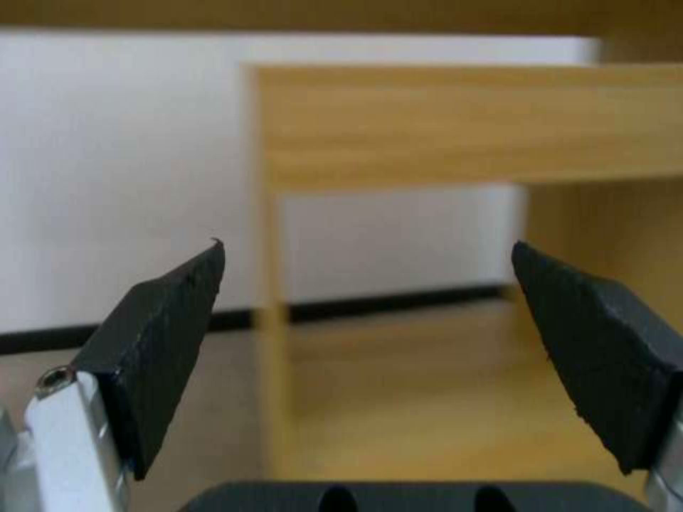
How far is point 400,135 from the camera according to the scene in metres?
0.337

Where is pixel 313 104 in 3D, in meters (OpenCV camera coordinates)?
(-0.025, -0.103, 0.314)

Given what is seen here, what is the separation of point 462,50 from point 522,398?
653mm

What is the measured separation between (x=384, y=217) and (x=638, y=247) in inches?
22.94

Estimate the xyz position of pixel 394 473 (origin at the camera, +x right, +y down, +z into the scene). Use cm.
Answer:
(7.3, 22.4, 46.7)

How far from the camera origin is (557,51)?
95.1 centimetres

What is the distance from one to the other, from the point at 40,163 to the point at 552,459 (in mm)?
1073

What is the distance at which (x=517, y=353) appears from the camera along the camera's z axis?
2.267ft

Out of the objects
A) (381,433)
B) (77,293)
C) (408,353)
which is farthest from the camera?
(77,293)

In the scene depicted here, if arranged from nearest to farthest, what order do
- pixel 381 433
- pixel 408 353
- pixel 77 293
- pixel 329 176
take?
pixel 329 176 < pixel 381 433 < pixel 408 353 < pixel 77 293

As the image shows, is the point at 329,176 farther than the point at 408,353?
No

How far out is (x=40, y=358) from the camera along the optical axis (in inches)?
32.82

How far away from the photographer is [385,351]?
0.696 metres

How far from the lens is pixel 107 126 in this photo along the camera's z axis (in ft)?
2.525

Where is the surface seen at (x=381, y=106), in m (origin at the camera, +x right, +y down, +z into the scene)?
(0.039, -0.106, 0.327)

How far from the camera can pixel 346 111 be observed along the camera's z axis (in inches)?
12.65

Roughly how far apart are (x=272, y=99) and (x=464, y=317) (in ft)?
2.089

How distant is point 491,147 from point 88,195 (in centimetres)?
86.4

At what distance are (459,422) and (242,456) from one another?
1.250ft

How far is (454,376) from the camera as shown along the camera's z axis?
63.2cm

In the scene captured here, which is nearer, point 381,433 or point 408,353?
point 381,433

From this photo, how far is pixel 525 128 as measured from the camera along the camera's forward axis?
363 mm

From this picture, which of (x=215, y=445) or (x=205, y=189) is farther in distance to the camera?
(x=205, y=189)
